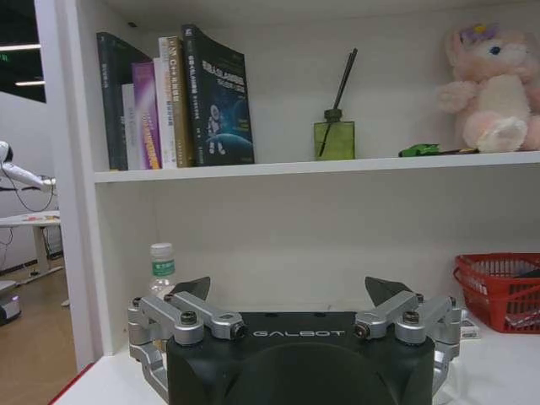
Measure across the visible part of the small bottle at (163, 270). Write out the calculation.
Real size ≈ 4.0 cm
Opposite edges: (152, 270), (174, 271)
Apparent size = √((174 - 152)² + (271 - 270)²) = 22 px
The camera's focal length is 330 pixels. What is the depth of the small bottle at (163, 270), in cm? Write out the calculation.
Distance from the camera = focal length · real size / apparent size = 330 · 4.0 / 22 = 60.0 cm
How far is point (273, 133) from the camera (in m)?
0.788
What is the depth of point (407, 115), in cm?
76.1
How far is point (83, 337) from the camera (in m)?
0.887
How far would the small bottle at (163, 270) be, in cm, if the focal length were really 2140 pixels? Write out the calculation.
Distance from the camera = focal length · real size / apparent size = 2140 · 4.0 / 22 = 389.1 cm
